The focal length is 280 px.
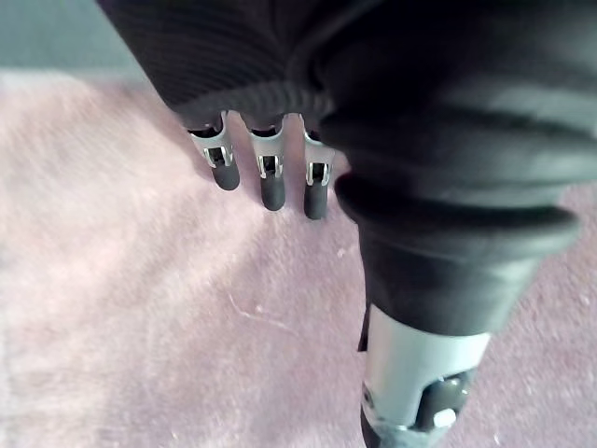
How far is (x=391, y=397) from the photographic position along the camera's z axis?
0.242ft

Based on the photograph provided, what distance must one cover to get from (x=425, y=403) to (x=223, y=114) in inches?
4.98

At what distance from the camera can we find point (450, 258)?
0.177 ft

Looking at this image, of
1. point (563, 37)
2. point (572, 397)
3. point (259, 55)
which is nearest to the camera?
point (563, 37)

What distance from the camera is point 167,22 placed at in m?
0.060

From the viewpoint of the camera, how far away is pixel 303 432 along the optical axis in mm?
158

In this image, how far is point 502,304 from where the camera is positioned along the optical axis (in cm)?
6.0

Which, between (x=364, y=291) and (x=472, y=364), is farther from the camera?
(x=364, y=291)

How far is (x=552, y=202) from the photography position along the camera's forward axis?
0.053m

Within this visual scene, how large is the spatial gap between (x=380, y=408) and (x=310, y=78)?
3.39 inches

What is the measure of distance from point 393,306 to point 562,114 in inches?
1.82

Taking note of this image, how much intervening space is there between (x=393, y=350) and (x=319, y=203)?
102 millimetres

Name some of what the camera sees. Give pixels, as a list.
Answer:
- towel [112, 281]

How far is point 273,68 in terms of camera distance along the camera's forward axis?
0.064 meters

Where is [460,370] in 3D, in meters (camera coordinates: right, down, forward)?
(0.036, 0.032, 0.067)

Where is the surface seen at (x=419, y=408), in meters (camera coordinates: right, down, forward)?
(0.029, 0.044, 0.072)

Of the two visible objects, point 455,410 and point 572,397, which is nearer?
point 455,410

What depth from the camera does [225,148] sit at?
0.464ft
